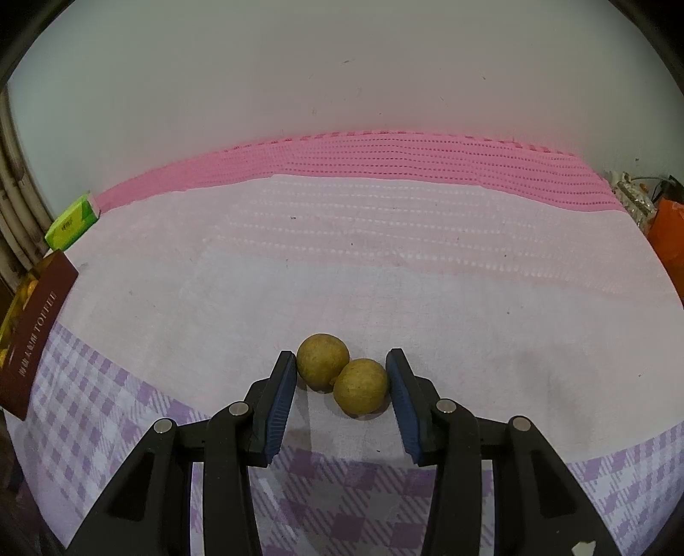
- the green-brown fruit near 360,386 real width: 2.3 cm
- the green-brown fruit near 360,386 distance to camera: 10.0 cm
